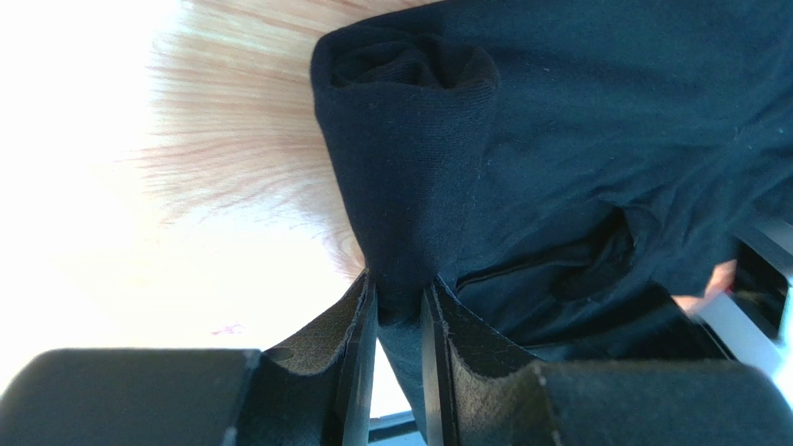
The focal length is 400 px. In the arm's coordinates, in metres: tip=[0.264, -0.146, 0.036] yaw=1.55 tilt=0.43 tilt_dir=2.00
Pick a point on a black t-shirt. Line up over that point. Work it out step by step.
Black t-shirt: at (409, 139)
Spot straight below the gripper: (400, 277)
Offset right in the picture ≈ 0.003 m
Offset up in the picture ≈ 0.057 m
Picture right, in the arm's axes = (cos(yaw), sin(yaw)) = (cos(1.55), sin(1.55)) = (0.021, 1.000)
Picture up, in the arm's axes = (-sin(yaw), cos(yaw)) = (-1.000, 0.021)
Move = offset right · picture right + offset up · picture up = 0.003 · (0.021, 1.000) + 0.057 · (-1.000, 0.021) = (-0.057, 0.004) m
Target = tip + move = (0.264, -0.146) + (-0.057, 0.004) = (0.207, -0.142) m
Length of the move = √((-0.057)² + 0.004²) = 0.057 m
Lined up to begin with (within 0.02 m)? 0.057 ≥ 0.02, so no
